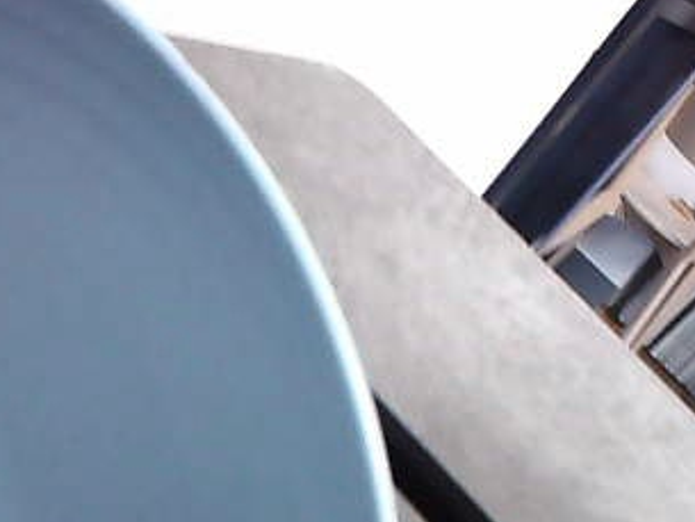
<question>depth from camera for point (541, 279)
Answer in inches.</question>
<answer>Point (541, 279) sits about 39.7 in away.</answer>
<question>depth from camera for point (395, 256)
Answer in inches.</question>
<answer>Point (395, 256) sits about 32.8 in away.</answer>
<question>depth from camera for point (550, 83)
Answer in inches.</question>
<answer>Point (550, 83) sits about 64.8 in away.</answer>
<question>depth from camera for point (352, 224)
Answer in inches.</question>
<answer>Point (352, 224) sits about 32.7 in away.</answer>
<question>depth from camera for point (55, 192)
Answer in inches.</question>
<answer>Point (55, 192) sits about 6.9 in away.</answer>
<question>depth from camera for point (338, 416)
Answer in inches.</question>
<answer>Point (338, 416) sits about 5.7 in away.</answer>
